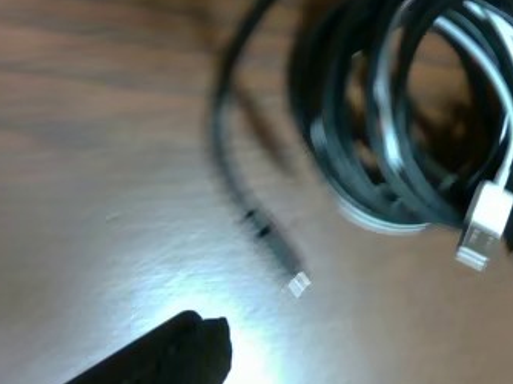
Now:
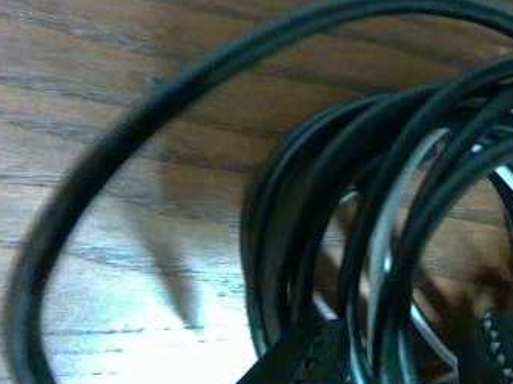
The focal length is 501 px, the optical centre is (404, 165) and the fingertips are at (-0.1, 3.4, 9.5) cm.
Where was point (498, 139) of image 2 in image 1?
out of view
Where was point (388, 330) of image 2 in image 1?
[396, 105]
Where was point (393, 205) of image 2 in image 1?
[387, 51]
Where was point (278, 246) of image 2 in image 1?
[325, 85]
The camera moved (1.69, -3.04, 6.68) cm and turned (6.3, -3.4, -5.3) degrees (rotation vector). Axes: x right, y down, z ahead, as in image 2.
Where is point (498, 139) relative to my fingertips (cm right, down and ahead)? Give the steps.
Same point in image 1: out of view, so can't triangulate
Estimated depth ≈ 11.6 cm
Right of the camera = (x - centre x) × depth / focal length = (498 - 404) × 11.6 / 501 = 2.2 cm
Down from the camera = (y - centre y) × depth / focal length = (139 - 165) × 11.6 / 501 = -0.6 cm
From the fingertips = (right, down, depth) - fingertips = (2.2, -0.6, 11.6) - (-0.1, 3.4, 9.5) = (2.3, -4.0, 2.1) cm
Between the fingers? no
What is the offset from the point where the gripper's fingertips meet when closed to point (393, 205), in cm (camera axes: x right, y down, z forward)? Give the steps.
Same point in image 1: (387, 51)
Lens distortion: small
Corrected for the turn = (387, 51) rotated by (-6.3, 3.4, 5.3) degrees = (425, 108)
Parallax in y = 108 - 205 = -97 px
Pixels from centre = 108 - 165 = -57 px
Depth = (focal length × move down - pixels from centre × move ahead) / parallax = (501 × (-3.04) - (-57) × 6.68) / (-97) = (-1523.04 - (-380.76)) / (-97) = -1142.28 / (-97) = 11.8 cm
Right of the camera = (x - centre x) × depth / focal length = (393 - 404) × 11.8 / 501 = -0.3 cm
Down from the camera = (y - centre y) × depth / focal length = (205 - 165) × 11.8 / 501 = 0.9 cm
From the fingertips = (right, down, depth) - fingertips = (-0.3, 0.9, 11.8) - (-0.1, 3.4, 9.5) = (-0.2, -2.5, 2.3) cm
Between the fingers? no
